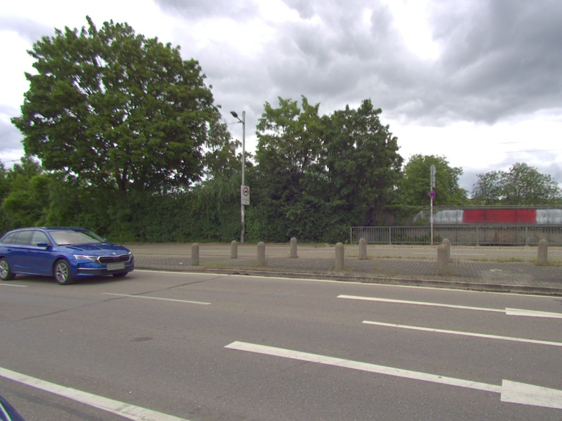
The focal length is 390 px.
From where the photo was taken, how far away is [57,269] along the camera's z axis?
1025 cm

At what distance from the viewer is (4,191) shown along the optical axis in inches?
1465

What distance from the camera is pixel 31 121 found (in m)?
26.3

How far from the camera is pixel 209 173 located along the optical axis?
93.0 feet

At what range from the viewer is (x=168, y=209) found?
28280mm

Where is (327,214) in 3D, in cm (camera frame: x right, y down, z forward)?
(288, 23, 2362)

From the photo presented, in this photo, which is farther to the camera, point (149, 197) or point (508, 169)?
point (508, 169)

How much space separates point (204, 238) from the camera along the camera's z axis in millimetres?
27244

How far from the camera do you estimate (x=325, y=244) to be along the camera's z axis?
23166 mm

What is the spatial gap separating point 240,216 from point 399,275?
17.7 m

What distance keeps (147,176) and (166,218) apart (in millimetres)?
4012

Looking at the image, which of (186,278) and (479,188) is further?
(479,188)

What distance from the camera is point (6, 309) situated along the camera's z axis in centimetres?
736

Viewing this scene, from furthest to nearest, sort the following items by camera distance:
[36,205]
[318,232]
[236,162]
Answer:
[36,205] → [236,162] → [318,232]

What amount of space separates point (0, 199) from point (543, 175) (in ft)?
194

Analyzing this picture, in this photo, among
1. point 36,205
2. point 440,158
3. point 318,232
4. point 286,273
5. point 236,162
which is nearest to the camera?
point 286,273

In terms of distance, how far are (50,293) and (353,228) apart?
1614cm

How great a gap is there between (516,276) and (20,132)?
97.9 feet

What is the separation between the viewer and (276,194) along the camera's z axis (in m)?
25.4

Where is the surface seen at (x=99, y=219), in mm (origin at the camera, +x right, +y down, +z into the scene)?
(-13967, 703, 31458)

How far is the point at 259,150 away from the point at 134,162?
774 cm

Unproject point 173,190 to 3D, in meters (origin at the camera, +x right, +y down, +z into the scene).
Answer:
(-7.66, -1.41, 28.78)

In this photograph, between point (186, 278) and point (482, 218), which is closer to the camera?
point (186, 278)
